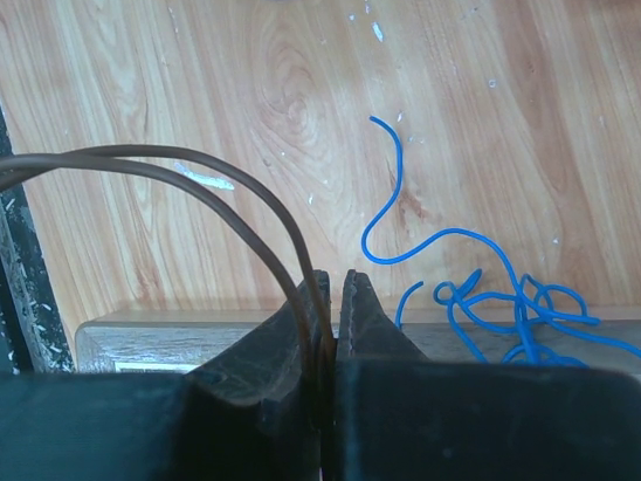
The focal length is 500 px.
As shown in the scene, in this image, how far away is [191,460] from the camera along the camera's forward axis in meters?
0.043

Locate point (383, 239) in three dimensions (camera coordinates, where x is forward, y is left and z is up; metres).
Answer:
(0.222, -0.028, 0.001)

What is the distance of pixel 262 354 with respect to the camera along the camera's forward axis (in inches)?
3.39

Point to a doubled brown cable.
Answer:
[132,167]

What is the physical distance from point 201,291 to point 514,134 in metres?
0.164

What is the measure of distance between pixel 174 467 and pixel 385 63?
0.664 ft

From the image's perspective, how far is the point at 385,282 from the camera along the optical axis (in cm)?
22.4

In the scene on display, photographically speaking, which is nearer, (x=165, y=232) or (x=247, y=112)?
(x=247, y=112)

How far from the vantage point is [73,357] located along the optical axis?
0.947 ft

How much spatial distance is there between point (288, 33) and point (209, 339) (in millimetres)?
143

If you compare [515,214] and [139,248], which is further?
[139,248]

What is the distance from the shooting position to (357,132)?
0.221m

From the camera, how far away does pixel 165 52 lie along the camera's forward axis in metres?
0.248

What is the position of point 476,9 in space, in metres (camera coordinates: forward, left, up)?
(0.199, -0.064, 0.095)

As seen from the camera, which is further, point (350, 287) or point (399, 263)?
point (399, 263)

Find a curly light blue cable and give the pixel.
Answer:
(519, 299)

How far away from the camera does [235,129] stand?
240mm

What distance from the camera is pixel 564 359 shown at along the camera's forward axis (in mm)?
178

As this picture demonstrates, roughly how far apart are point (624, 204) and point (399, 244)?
0.299ft
